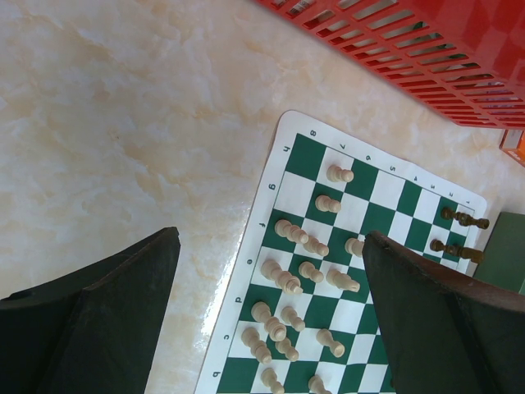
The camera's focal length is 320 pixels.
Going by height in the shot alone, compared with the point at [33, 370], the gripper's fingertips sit higher.
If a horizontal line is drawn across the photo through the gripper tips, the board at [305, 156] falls above it.
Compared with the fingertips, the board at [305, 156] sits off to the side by 3.5 cm to the right.
